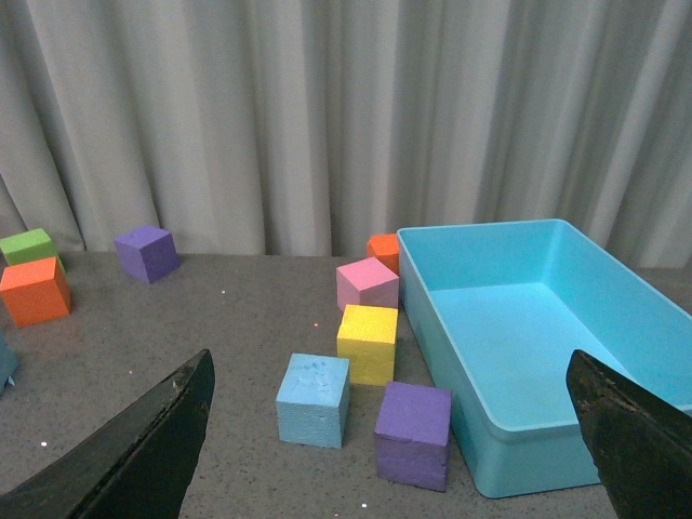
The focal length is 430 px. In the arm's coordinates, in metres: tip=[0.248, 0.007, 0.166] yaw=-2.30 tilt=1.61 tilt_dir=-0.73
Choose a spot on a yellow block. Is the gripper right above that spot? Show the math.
Yellow block: at (368, 343)
Where the gripper would land: below the image
Offset right in the image ~ 0.007 m
Offset up in the image ~ 0.268 m
Image right, in the arm's axes = (cos(yaw), sin(yaw)) = (cos(-2.30), sin(-2.30)) = (-0.666, -0.746)
Image up, in the arm's axes = (-sin(yaw), cos(yaw)) = (0.746, -0.666)
Move = offset right * image right + offset up * image up = 0.007 * (-0.666, -0.746) + 0.268 * (0.746, -0.666) = (0.195, -0.184) m
New position = tip + move = (0.248, 0.007) + (0.195, -0.184) = (0.443, -0.177) m
Distance to move = sqrt(0.195**2 + (-0.184)**2) = 0.268 m
Lined up (within 0.02 m)? 0.268 >= 0.02, so no
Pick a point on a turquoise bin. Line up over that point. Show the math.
Turquoise bin: at (476, 433)
Where the gripper would land: below the image
Offset right in the image ~ 0.088 m
Offset up in the image ~ 0.162 m
Image right, in the arm's axes = (cos(yaw), sin(yaw)) = (cos(-2.30), sin(-2.30)) = (-0.666, -0.746)
Image up, in the arm's axes = (-sin(yaw), cos(yaw)) = (0.746, -0.666)
Move = offset right * image right + offset up * image up = 0.088 * (-0.666, -0.746) + 0.162 * (0.746, -0.666) = (0.062, -0.174) m
New position = tip + move = (0.248, 0.007) + (0.062, -0.174) = (0.310, -0.167) m
Distance to move = sqrt(0.062**2 + (-0.174)**2) = 0.185 m
Lined up before moving (within 0.02 m)? 0.185 >= 0.02, so no
